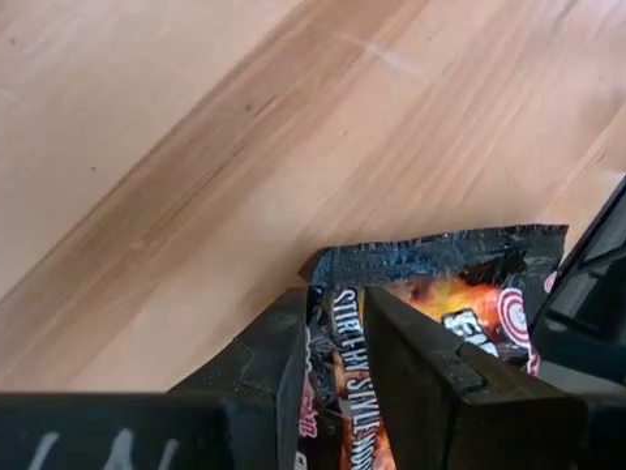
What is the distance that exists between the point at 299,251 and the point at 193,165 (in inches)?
1.63

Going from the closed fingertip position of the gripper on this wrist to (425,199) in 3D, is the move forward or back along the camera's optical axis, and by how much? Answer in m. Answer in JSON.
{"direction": "forward", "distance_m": 0.042}

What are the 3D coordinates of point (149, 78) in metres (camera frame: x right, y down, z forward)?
(-0.036, -0.034, 0.091)

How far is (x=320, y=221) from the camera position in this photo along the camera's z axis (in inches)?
5.04

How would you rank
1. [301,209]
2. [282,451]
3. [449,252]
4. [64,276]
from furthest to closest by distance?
1. [449,252]
2. [301,209]
3. [64,276]
4. [282,451]

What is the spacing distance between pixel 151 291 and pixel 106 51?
5.5cm

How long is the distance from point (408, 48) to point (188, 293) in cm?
9.7

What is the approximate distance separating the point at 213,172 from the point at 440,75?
3.28 inches

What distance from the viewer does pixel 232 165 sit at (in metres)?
0.108

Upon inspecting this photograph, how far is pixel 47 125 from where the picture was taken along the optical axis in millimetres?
83

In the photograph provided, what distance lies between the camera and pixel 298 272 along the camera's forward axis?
129 mm

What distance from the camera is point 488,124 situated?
16.0cm

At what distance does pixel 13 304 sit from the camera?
8.8cm

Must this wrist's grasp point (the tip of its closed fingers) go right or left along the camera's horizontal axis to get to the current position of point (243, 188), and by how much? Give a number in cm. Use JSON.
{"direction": "left", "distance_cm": 2.5}

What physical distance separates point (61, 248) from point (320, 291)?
0.069 m

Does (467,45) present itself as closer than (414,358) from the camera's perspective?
No

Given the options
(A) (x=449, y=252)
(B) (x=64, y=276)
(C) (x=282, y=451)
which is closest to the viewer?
(C) (x=282, y=451)

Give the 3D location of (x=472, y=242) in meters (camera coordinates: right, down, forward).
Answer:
(0.058, 0.003, 0.156)

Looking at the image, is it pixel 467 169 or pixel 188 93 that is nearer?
pixel 188 93

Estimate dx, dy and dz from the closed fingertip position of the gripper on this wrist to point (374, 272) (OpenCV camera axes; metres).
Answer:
(0.013, -0.008, 0.024)

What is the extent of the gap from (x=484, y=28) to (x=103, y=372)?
6.22 inches

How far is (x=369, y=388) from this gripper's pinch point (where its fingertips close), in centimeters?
2.9

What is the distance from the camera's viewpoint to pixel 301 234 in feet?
0.411

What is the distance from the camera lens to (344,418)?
0.122 metres

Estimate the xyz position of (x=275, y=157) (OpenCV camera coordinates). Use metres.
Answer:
(-0.010, -0.021, 0.114)

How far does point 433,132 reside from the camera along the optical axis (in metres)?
0.145

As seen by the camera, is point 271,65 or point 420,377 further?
point 271,65
